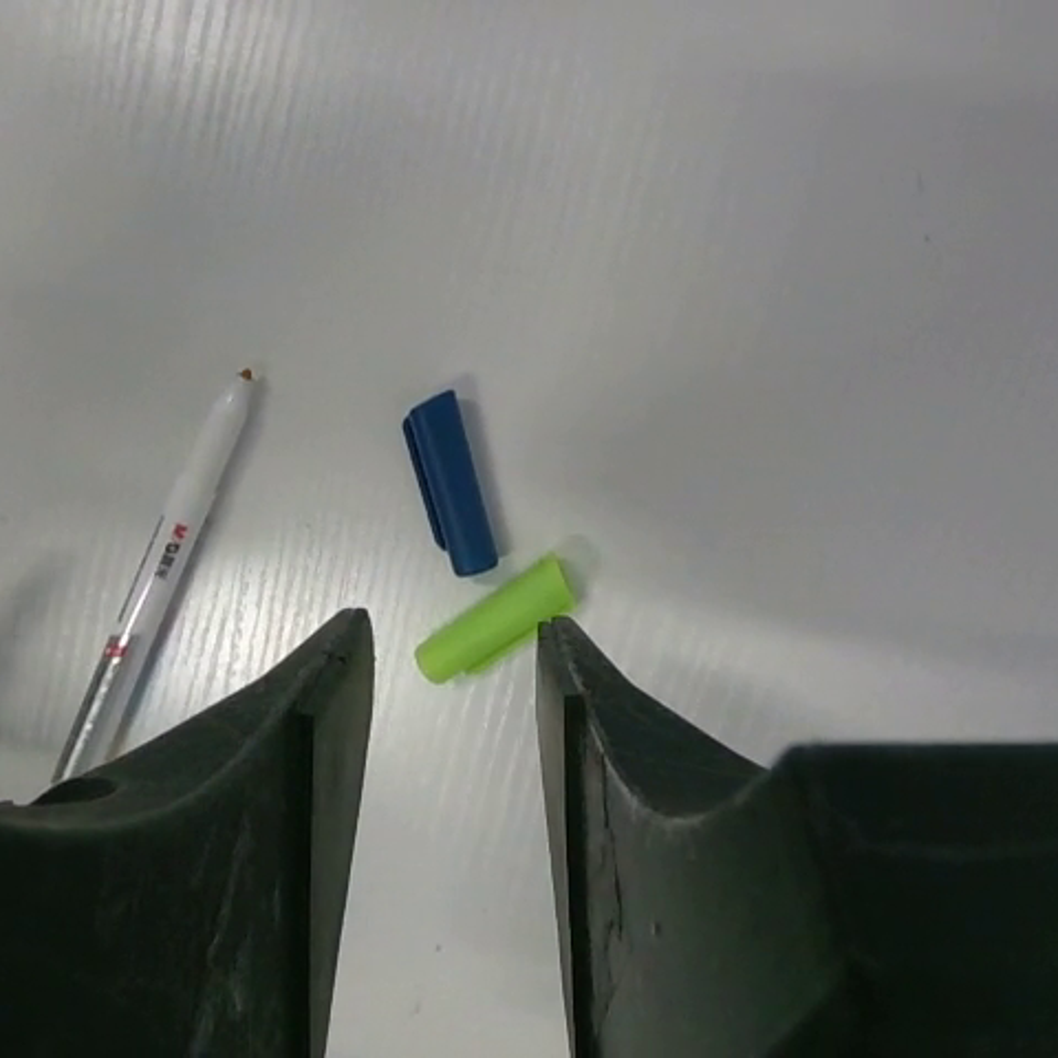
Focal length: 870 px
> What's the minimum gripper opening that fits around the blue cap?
1.3 centimeters
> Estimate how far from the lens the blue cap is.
19.3 centimeters
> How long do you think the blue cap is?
4.0 centimeters
